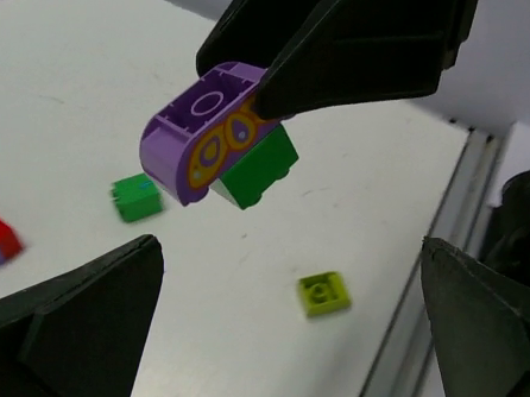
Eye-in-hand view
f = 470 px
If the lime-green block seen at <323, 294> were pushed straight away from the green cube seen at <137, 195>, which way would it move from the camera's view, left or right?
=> right
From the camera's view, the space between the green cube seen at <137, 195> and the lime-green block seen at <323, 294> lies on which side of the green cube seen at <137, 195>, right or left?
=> right
